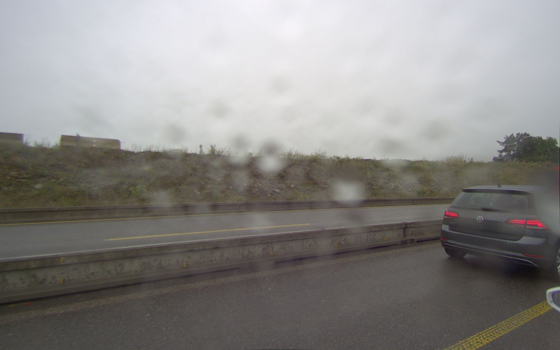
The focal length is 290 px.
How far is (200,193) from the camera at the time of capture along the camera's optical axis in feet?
59.9

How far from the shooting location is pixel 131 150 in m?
20.5

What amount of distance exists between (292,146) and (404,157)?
19658mm

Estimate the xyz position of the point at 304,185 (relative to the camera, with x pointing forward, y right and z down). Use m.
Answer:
(23.79, 1.80, 0.65)

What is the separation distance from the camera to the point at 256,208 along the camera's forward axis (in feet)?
43.4

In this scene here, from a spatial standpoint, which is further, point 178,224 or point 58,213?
point 58,213

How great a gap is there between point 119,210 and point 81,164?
33.2 feet

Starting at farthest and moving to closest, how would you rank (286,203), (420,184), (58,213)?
(420,184)
(286,203)
(58,213)

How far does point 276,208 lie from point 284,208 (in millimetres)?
564

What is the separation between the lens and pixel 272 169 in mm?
24526

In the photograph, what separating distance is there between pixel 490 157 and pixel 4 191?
227 ft

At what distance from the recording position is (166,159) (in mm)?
21140

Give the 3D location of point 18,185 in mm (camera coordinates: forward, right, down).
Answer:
(14333, -13163, 403)

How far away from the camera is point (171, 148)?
2258cm

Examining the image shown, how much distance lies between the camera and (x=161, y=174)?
19705mm

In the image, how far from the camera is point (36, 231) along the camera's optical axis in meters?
7.35

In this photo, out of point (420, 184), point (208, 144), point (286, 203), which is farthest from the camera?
point (420, 184)

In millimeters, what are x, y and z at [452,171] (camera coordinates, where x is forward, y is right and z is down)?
(38218, 22719, -647)

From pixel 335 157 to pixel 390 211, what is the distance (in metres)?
17.6

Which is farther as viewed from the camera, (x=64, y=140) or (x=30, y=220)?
(x=64, y=140)

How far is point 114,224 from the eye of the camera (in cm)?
861

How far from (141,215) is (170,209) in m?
1.11

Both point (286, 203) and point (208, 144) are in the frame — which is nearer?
point (286, 203)
